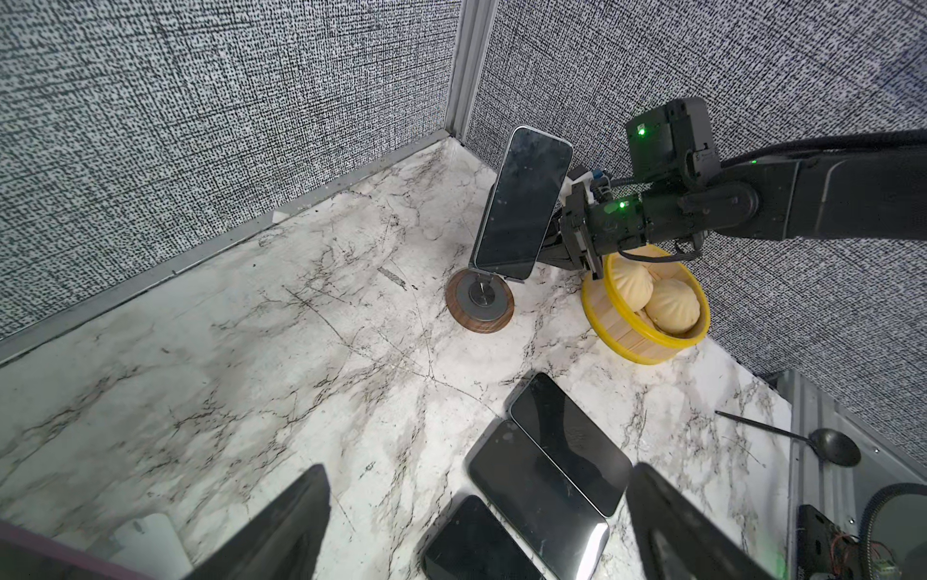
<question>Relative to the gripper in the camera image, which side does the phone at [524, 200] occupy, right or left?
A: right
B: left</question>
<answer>A</answer>
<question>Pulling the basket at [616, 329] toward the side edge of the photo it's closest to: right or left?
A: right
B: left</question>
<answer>A</answer>
